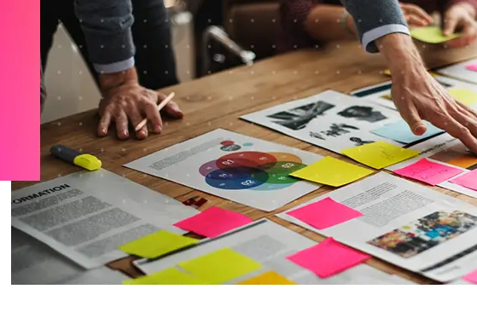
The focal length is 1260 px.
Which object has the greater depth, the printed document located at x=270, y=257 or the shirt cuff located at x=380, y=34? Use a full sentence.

Given the printed document located at x=270, y=257 and the shirt cuff located at x=380, y=34, the farther one from the lens is the shirt cuff.

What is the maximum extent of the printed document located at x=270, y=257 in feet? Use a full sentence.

Lengthwise, the printed document located at x=270, y=257 comes in at around 1.1 ft.

